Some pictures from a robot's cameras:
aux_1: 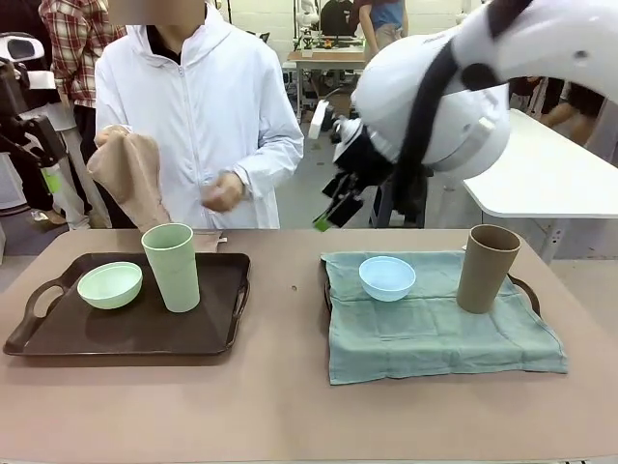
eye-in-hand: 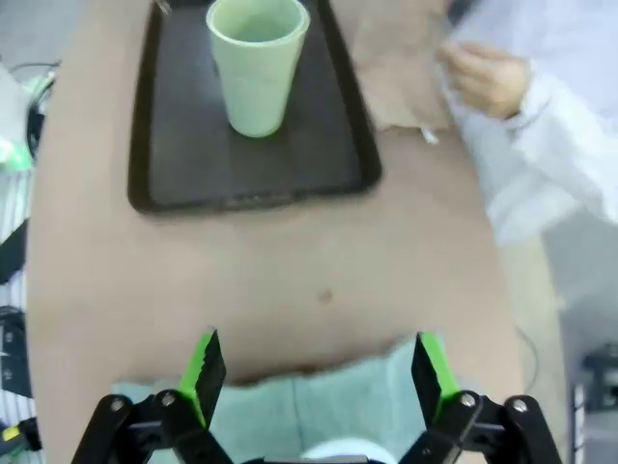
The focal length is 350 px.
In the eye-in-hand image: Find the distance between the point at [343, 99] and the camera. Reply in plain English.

42.9 cm, roughly.

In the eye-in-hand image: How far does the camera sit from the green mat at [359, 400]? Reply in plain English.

Somewhere near 31.9 cm.

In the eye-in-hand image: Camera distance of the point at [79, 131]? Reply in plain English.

37.1 cm or so.

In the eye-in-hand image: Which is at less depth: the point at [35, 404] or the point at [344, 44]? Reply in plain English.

The point at [35, 404], by the look of it.

